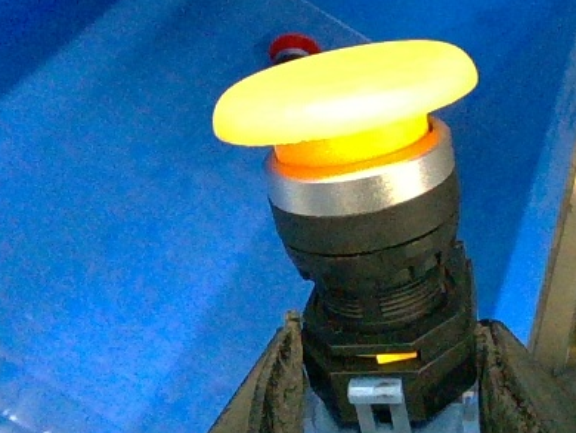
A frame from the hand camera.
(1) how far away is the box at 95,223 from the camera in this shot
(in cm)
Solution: Looks like 37.3 centimetres.
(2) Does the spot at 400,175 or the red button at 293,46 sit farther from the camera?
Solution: The red button at 293,46, I'd say.
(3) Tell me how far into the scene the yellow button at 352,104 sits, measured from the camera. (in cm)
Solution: Estimated at 7.7 centimetres.
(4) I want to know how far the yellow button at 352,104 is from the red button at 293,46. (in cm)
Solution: I get 41.3 centimetres.
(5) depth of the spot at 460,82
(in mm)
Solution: It's 81 millimetres away.
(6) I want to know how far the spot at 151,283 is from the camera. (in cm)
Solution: Depth: 36.3 centimetres.
